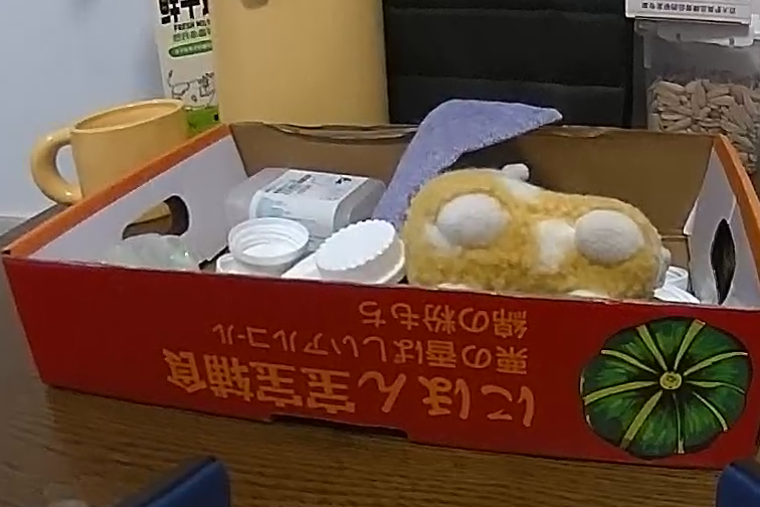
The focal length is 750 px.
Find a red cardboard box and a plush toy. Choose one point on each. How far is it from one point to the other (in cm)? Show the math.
Red cardboard box: at (527, 375), depth ≈ 25.8 cm
Plush toy: at (483, 229), depth ≈ 27.1 cm
Difference across the image ≈ 5.4 cm
Depth difference = 27.1 − 25.8 = 1.3 cm
Straight-line distance = √(difference across the image² + depth difference²) = √(5.4² + 1.3²) = 5.6 cm
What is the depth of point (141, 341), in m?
0.290
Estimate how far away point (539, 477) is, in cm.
26.8
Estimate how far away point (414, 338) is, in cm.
26.0
